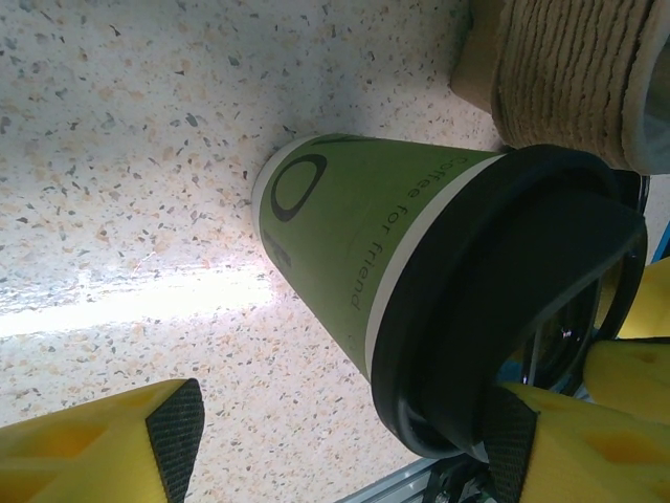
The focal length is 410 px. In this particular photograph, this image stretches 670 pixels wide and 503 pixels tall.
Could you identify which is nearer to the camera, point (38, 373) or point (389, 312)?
point (389, 312)

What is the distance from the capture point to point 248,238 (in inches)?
6.99

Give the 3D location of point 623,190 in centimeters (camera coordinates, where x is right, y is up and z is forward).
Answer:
(17.9, 3.8, 25.1)

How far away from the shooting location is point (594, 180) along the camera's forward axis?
0.099m

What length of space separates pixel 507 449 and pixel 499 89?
139 mm

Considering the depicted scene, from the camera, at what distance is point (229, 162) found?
16.1 cm

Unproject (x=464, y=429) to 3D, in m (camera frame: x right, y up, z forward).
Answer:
(0.027, -0.037, 0.085)

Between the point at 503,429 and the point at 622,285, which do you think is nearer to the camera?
the point at 503,429

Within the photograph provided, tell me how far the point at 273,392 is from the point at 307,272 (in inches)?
4.83

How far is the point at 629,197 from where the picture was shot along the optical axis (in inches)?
9.98

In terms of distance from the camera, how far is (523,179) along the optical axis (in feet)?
0.279

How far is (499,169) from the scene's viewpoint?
88mm

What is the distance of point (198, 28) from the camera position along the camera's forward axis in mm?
138

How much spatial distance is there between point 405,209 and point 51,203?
0.378 ft

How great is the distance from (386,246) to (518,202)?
0.030m

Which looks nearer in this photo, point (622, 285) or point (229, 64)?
point (622, 285)

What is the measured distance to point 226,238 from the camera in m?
0.172
